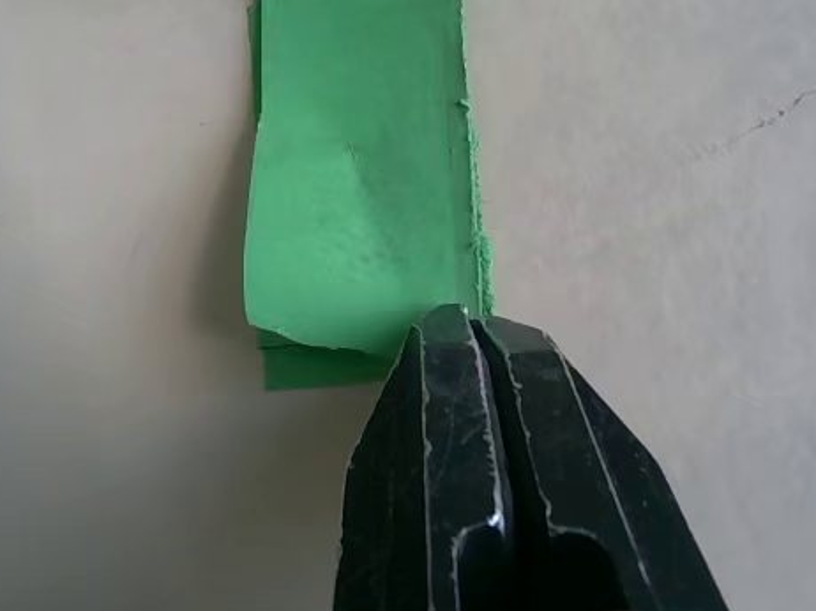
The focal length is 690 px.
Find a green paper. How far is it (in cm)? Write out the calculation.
Location: (364, 237)
Opposite edges: (259, 112), (467, 98)
Size in the image = √((467 - 259)² + (112 - 98)²) = 208 px
Physical size ≈ 3.6 cm
Depth = focal length × physical size / size in the image = 690 × 3.6 / 208 = 11.9 cm
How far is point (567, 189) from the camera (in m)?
0.114
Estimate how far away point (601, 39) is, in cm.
12.5
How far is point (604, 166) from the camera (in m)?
0.116
